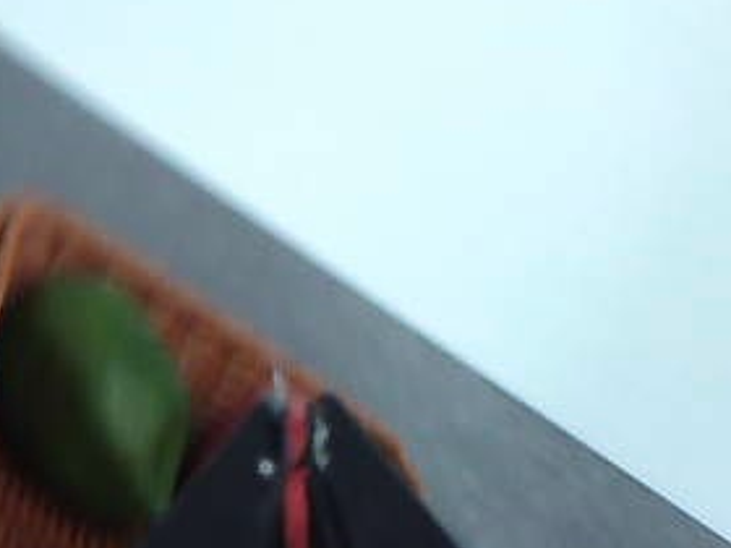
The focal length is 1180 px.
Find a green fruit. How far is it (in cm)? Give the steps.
Pixel: (84, 379)
Edge pixels: (13, 454), (170, 355)
Size in pixels = √((170 - 13)² + (454 - 355)²) = 186 px
Physical size ≈ 5.7 cm
Distance = focal length × physical size / size in pixels = 1180 × 5.7 / 186 = 36.2 cm
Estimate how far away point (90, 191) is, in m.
0.627
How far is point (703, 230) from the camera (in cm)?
83.2
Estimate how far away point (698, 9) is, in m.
0.766
